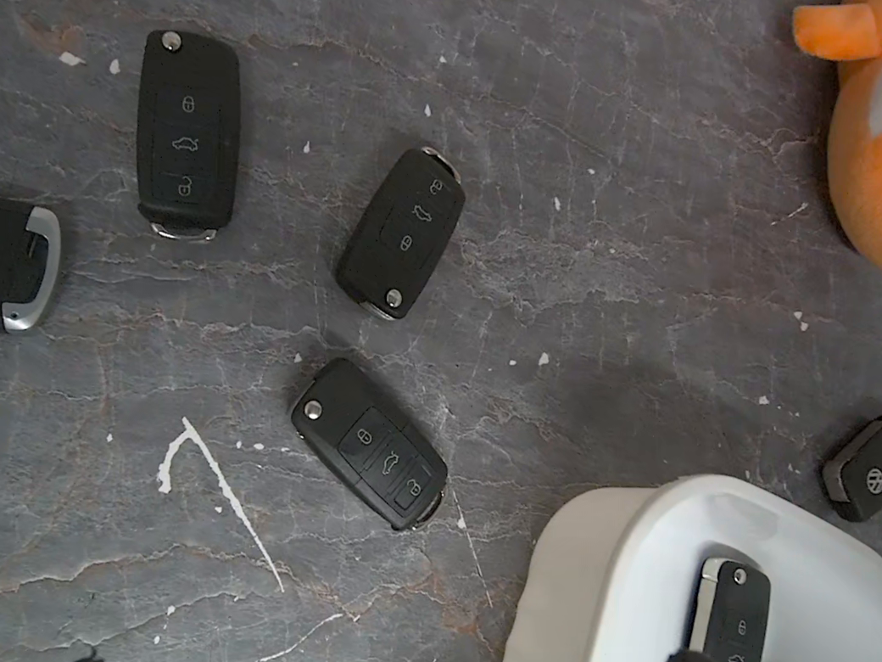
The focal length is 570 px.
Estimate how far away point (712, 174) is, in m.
0.300
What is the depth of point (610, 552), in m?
0.190
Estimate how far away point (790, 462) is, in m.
0.305
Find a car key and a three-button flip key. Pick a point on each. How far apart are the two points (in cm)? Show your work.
Car key: at (351, 422), depth ≈ 20.9 cm
Three-button flip key: at (402, 234), depth ≈ 22.1 cm
Difference across the image ≈ 7.0 cm
Depth difference = 22.1 - 20.9 = 1.2 cm
Straight-line distance = √(difference across the image² + depth difference²) = √(7.0² + 1.2²) = 7.1 cm
